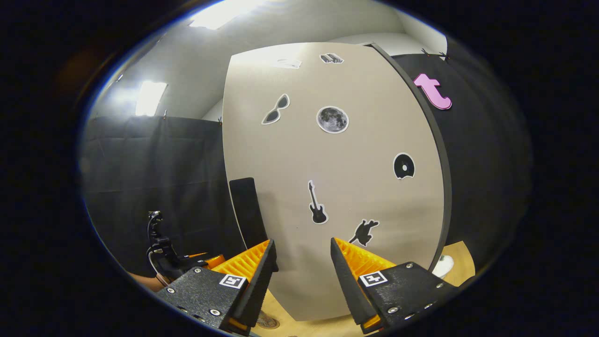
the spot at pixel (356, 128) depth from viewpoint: 176 mm
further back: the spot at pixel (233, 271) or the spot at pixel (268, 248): The spot at pixel (268, 248)
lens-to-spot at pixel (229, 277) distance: 63 mm
